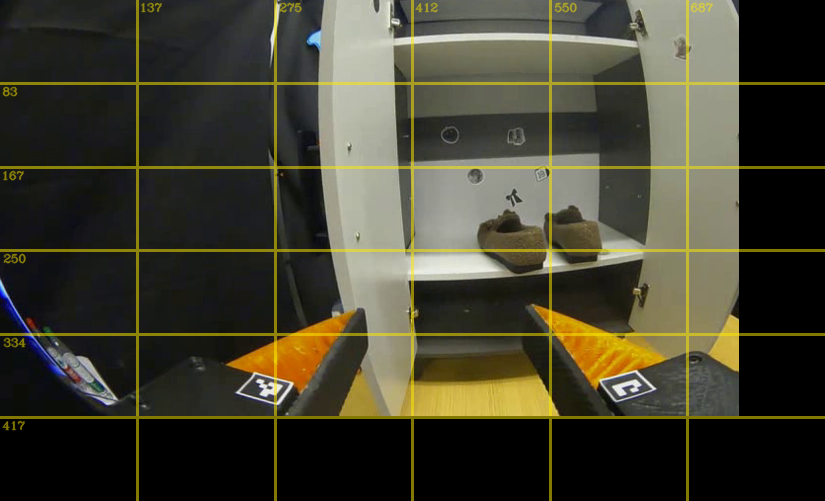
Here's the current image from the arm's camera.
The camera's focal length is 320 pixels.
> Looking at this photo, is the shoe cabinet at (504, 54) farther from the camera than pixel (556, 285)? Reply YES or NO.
NO
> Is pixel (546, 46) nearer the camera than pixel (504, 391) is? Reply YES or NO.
YES
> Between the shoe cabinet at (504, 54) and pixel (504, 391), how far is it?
30.8 in
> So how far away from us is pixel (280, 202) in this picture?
47.1 in
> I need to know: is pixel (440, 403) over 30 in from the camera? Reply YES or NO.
NO
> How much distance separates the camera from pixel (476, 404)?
19.1 in
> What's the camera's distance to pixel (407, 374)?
19.0 in
